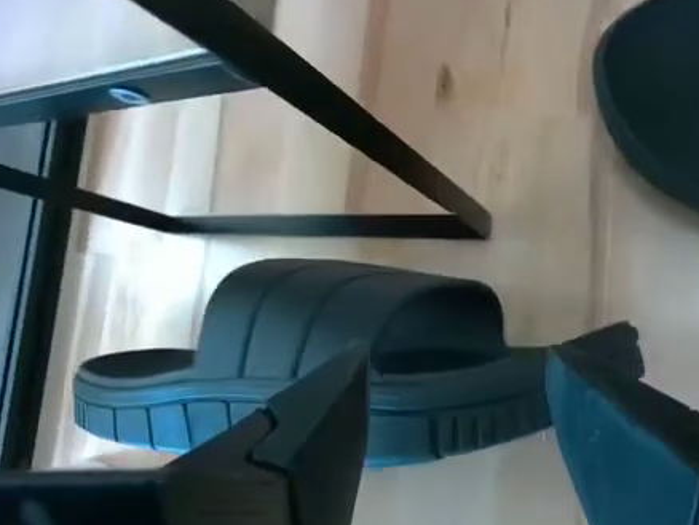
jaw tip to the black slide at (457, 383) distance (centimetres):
1.2
